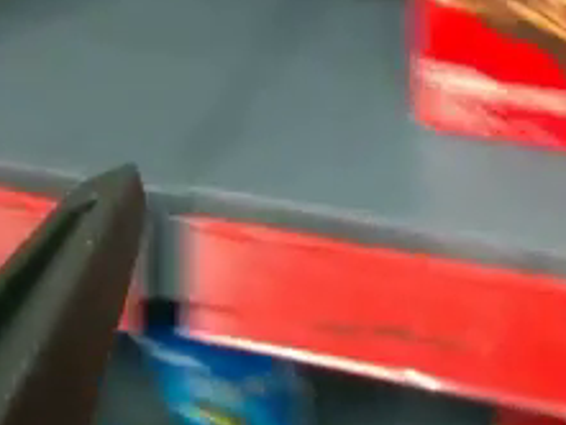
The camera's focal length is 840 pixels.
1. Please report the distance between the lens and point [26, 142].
307 mm.
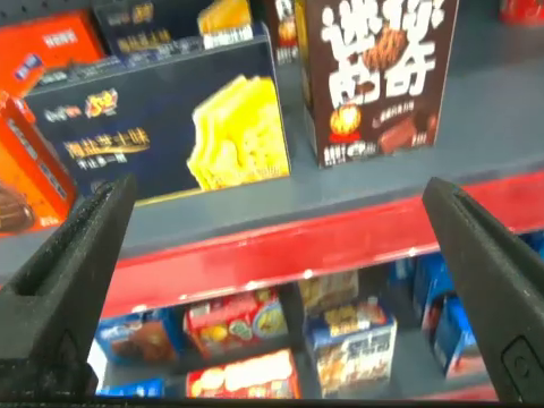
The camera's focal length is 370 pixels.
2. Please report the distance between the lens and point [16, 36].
378 mm.
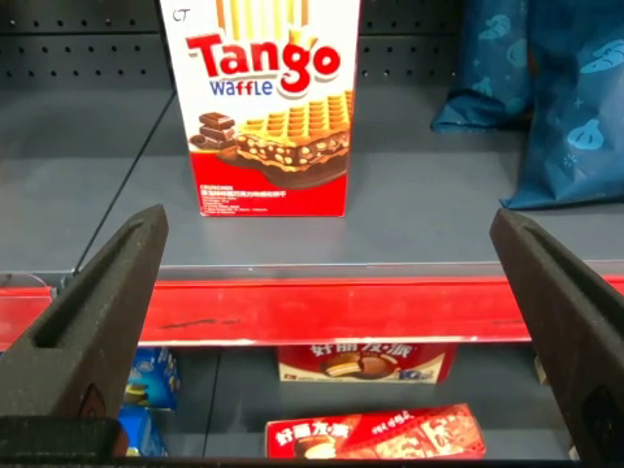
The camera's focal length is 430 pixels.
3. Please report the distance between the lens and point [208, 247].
275 mm.
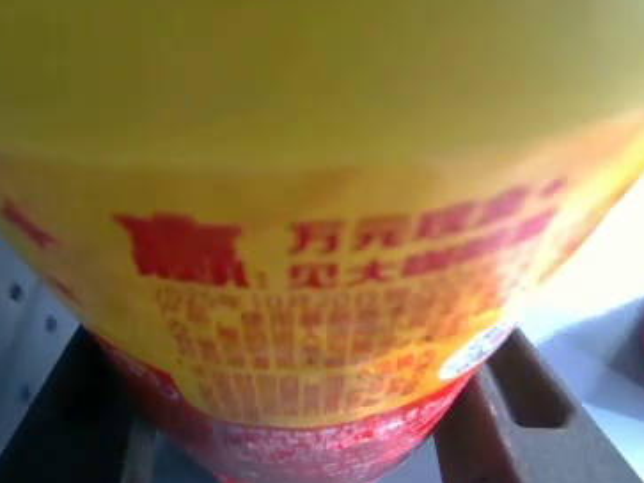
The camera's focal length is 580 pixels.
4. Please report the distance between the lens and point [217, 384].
60 mm.
